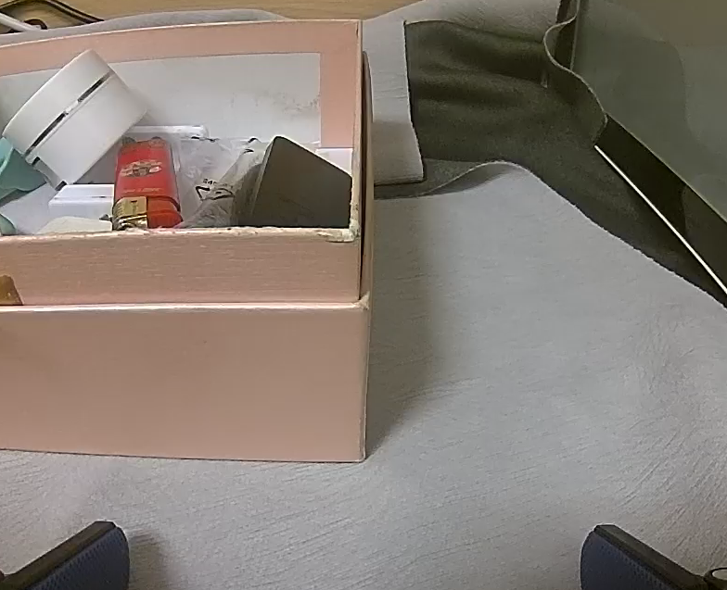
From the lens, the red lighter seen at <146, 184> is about 24.7 cm away.
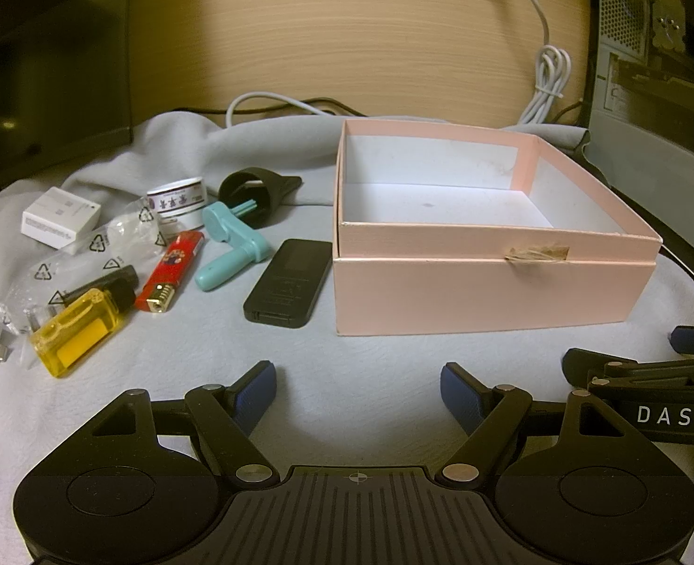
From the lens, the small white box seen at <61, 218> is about 24.1 cm away.
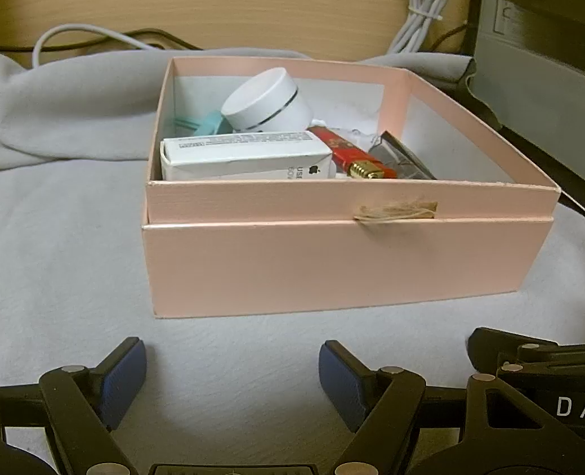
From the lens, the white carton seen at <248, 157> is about 16.6 cm away.
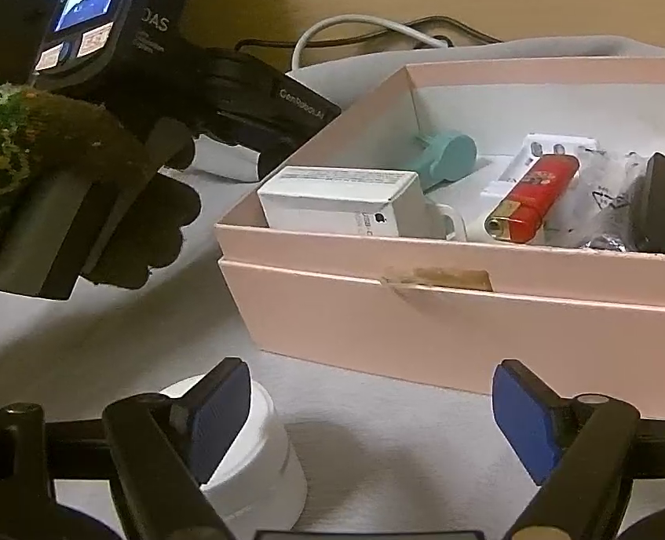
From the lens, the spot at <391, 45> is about 50.4 cm away.
